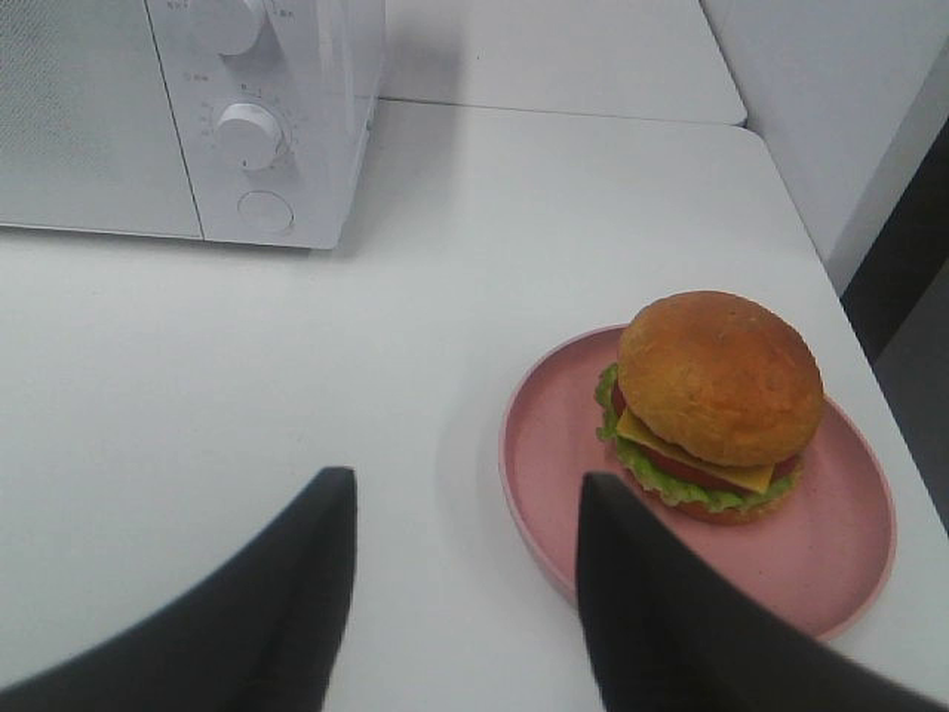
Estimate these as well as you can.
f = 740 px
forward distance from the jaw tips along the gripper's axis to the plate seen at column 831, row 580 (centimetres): 20
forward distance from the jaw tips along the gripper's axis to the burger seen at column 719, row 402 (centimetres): 21
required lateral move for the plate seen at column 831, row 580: right
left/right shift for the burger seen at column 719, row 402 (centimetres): right by 11
